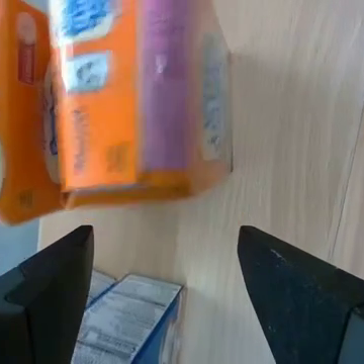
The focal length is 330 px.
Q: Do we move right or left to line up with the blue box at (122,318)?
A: Left, as far as I can tell.
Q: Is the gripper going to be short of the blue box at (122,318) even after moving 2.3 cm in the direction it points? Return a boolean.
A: True
